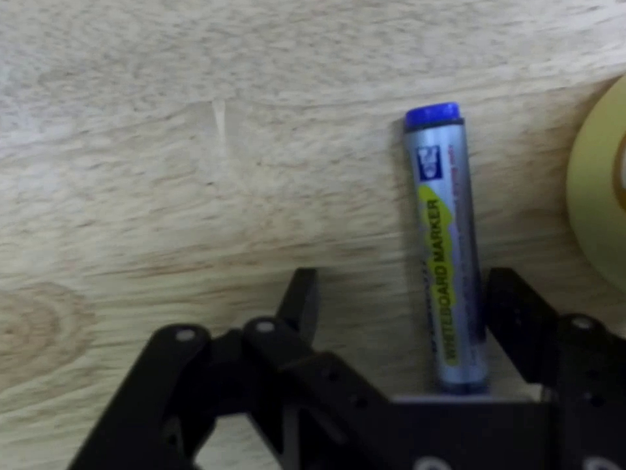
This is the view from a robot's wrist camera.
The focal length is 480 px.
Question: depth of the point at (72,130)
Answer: Approximately 15.5 cm.

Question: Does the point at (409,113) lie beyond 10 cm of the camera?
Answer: Yes.

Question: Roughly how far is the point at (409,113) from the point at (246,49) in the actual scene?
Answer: Approximately 5.6 cm.

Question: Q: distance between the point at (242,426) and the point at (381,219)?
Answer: Approximately 8.8 cm.

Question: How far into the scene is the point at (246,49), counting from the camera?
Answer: Approximately 15.5 cm.

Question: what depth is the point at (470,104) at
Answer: Approximately 16.0 cm.

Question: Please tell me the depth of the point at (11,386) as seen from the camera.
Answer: Approximately 16.4 cm.

